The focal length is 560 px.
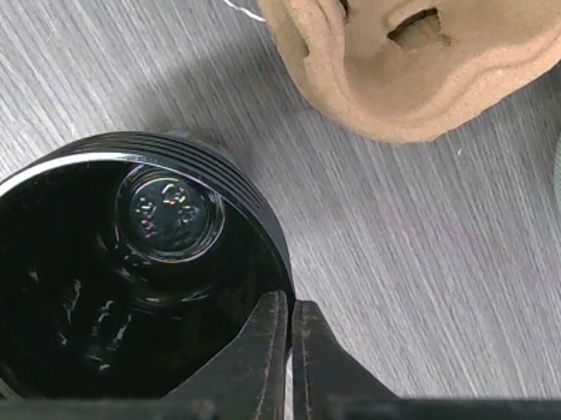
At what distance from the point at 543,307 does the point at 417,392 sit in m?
0.081

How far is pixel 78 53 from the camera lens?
235 millimetres

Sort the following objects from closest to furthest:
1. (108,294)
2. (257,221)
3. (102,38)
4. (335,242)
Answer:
(257,221) < (108,294) < (102,38) < (335,242)

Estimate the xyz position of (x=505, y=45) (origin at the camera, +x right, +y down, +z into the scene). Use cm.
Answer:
(7.3, -5.3, 18.0)

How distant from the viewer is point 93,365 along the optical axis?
6.88 inches

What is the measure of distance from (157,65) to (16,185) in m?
0.118

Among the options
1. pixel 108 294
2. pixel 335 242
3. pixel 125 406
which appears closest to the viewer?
pixel 125 406

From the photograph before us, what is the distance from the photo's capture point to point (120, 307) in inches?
7.71

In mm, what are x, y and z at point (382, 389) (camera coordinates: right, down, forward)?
(16, 28, 84)

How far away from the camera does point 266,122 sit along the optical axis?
247 millimetres

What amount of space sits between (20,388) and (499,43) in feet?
0.593

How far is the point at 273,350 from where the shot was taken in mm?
100

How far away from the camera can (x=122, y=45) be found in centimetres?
23.5

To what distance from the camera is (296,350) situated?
0.332ft

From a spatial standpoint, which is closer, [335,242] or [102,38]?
[102,38]

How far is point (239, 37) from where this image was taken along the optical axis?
236 mm

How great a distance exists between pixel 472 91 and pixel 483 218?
0.341ft

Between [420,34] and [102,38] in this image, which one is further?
[102,38]

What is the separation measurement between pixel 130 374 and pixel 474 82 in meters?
0.145

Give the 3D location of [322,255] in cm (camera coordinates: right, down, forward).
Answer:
(2.1, 2.2, 26.8)

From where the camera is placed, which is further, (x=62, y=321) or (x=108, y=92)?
(x=108, y=92)

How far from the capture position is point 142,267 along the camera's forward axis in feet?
0.683

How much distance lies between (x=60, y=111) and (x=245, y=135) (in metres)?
0.080
